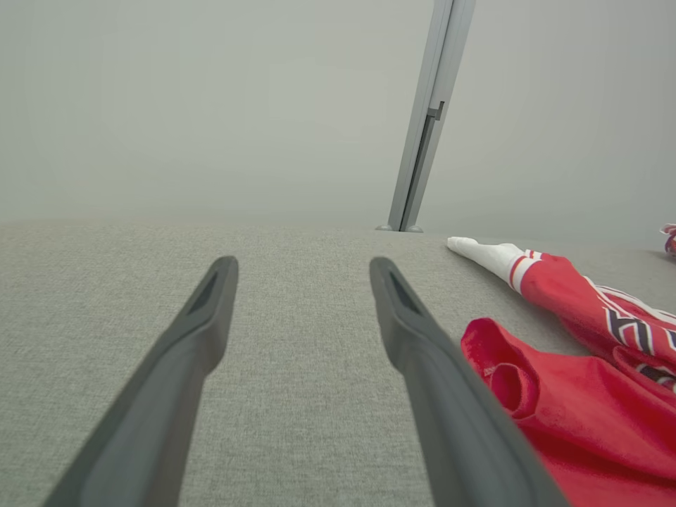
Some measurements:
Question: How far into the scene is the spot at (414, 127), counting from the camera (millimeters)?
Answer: 667 mm

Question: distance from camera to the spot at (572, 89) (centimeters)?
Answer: 65.3 cm

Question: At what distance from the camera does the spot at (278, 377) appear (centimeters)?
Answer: 22.6 cm

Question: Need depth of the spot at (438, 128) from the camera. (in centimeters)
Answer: 67.3 cm

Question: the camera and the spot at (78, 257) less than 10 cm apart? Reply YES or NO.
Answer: NO

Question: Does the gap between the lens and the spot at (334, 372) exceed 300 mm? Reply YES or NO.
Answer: NO

